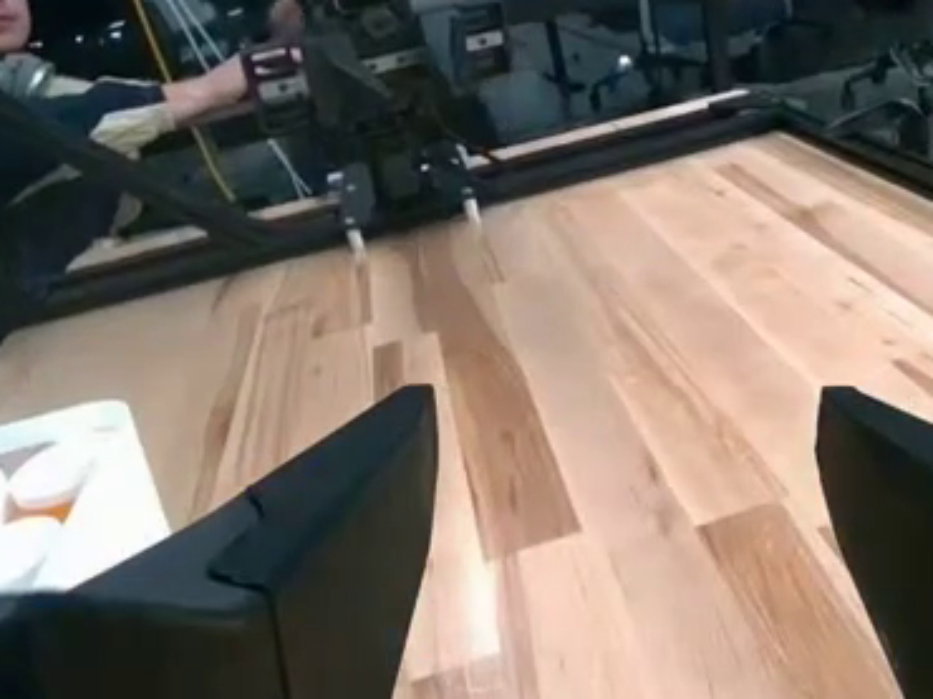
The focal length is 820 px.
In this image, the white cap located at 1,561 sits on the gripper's left.
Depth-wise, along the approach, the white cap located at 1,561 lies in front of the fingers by 14 centimetres.
